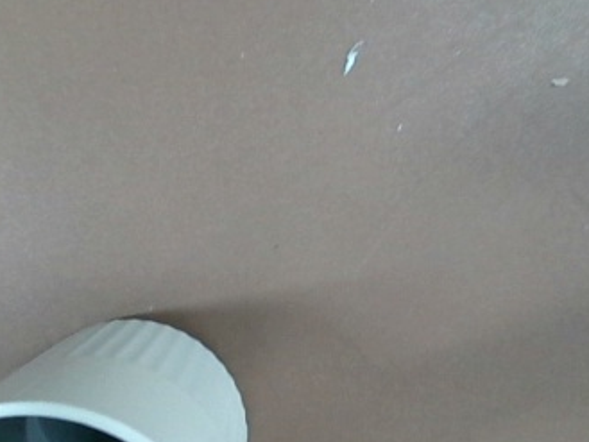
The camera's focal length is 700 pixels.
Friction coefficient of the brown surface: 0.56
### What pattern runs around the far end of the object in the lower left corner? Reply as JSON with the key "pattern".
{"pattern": "ridges"}

### Can you tell how far point (580, 387) is from the camera, in cm? Number only.
23

### Checking: how far is point (178, 176) from my camera right now, in cm? Number only.
22

### In this picture, how far from the camera is the cup at (151, 394), in cm? Number only.
16

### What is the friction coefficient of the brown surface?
The brown surface has a friction coefficient of 0.56.

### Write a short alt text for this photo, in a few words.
White ribbed cylinder on a brown surface

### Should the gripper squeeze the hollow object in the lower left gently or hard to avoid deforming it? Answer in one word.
Gently

